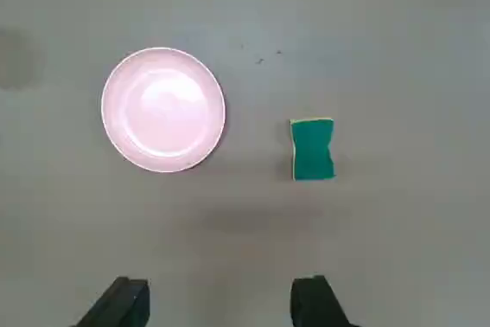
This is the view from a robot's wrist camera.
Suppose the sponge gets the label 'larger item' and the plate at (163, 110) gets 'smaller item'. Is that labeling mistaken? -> yes
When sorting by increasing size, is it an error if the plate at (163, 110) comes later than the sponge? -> no
